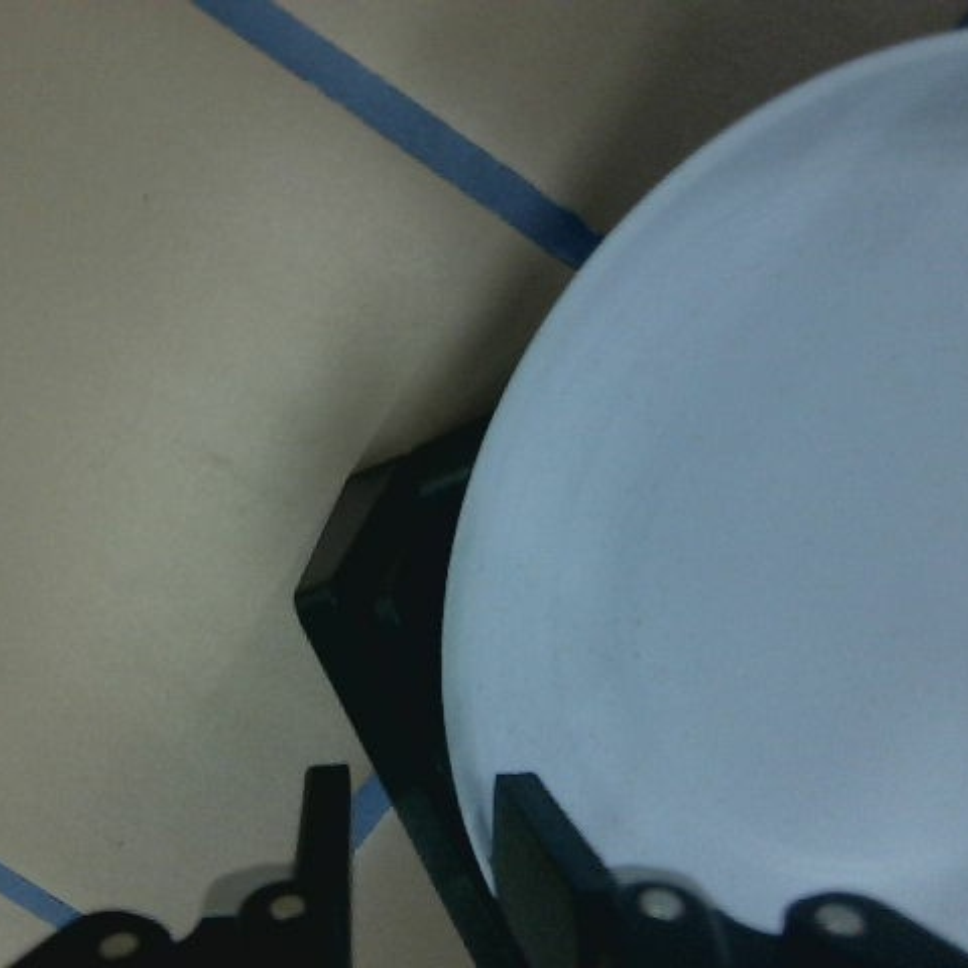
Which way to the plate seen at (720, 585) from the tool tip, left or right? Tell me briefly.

Relative to the gripper, the plate seen at (720, 585) is on the right.

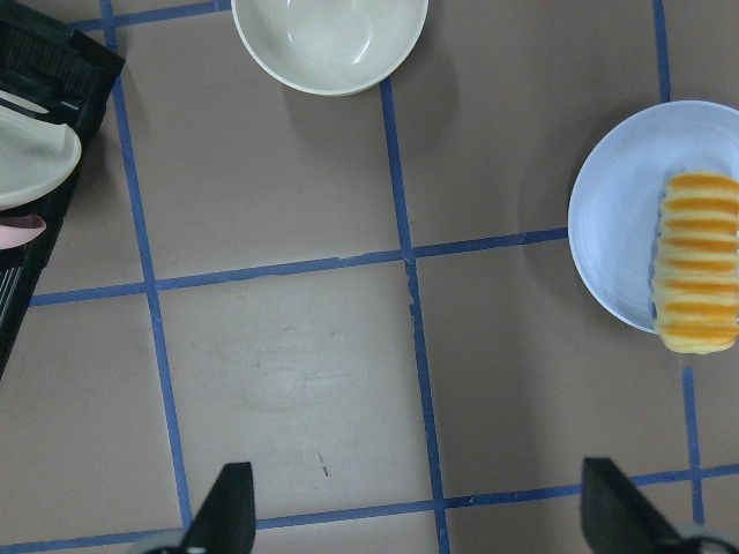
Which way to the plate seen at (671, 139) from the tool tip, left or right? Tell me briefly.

Relative to the gripper, the plate seen at (671, 139) is on the right.

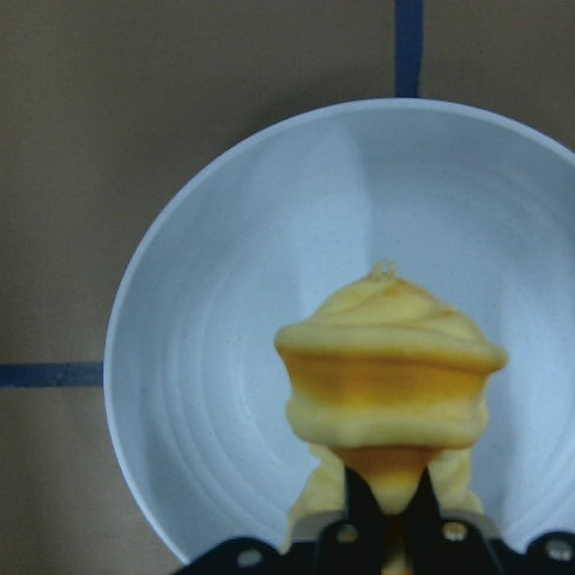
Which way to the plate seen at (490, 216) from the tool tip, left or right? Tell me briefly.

Relative to the gripper, the plate seen at (490, 216) is on the right.

